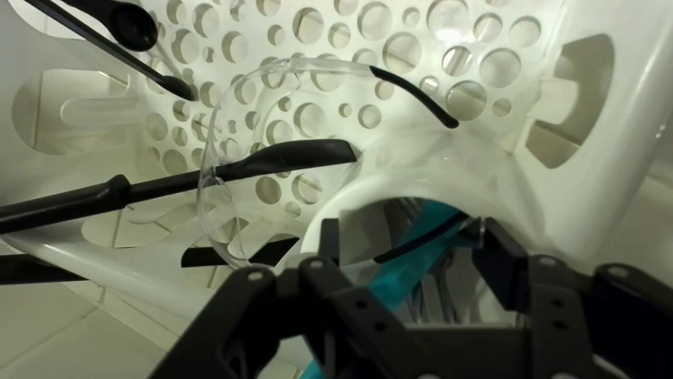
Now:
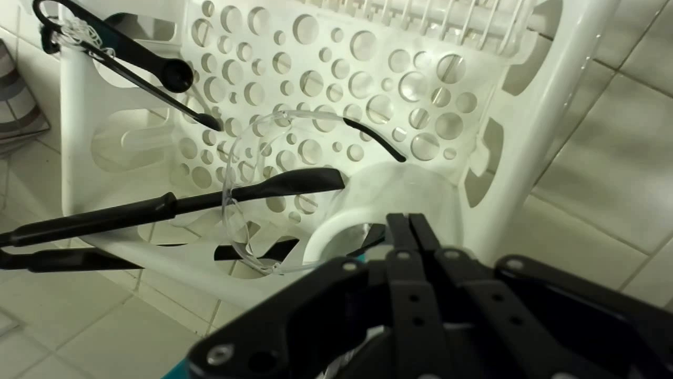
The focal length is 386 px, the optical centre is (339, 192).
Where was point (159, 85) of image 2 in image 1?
[111, 41]
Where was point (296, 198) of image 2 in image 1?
[295, 183]
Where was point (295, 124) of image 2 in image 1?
[288, 83]
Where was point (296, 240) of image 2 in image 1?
[295, 239]
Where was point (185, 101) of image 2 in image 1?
[149, 64]
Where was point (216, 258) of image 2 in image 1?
[185, 264]
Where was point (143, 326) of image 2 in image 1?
[114, 353]
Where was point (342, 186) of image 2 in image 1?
[352, 159]
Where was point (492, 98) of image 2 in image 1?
[565, 19]
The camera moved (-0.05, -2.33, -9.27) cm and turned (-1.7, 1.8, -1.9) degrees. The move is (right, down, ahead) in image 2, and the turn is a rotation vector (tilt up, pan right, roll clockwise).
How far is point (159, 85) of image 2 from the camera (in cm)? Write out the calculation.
Match in image 1: (111, 41)
Lens distortion: small
Without the rotation = (111, 41) rotated by (1.7, -1.8, 1.9) degrees = (97, 17)
Shift in y = 17 − 85 = -68 px
Pixels from centre = 17 − 192 = -175 px
Depth = (focal length × move down − pixels from centre × move ahead) / shift = (386 × (-2.33) − (-175) × (-9.27)) / (-68) = (-899.38 − 1622.25) / (-68) = -2521.63 / (-68) = 37.1 cm
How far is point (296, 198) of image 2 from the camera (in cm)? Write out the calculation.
Match in image 1: (295, 183)
Lens distortion: small
Without the rotation = (295, 183) rotated by (1.7, -1.8, 1.9) degrees = (283, 170)
Shift in y = 170 − 198 = -28 px
Pixels from centre = 170 − 192 = -22 px
Depth = (focal length × move down − pixels from centre × move ahead) / shift = (386 × (-2.33) − (-22) × (-9.27)) / (-28) = (-899.38 − 203.94) / (-28) = -1103.32 / (-28) = 39.4 cm
